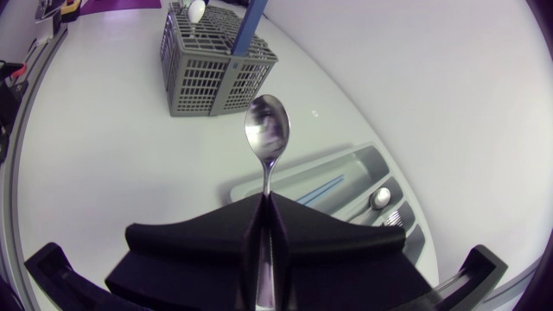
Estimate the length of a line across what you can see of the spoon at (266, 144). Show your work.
True span ≈ 2.1 cm
Opposite edges: (252, 149), (287, 138)
Apparent span = √((287 − 252)² + (149 − 138)²) = 37 px
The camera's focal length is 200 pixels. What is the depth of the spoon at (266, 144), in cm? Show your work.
Depth = focal length × true span / apparent span = 200 × 2.1 / 37 = 11.4 cm
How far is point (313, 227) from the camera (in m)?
0.052
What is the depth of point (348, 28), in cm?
59.5
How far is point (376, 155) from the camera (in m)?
0.402
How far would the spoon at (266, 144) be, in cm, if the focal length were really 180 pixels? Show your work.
Depth = focal length × true span / apparent span = 180 × 2.1 / 37 = 10.2 cm
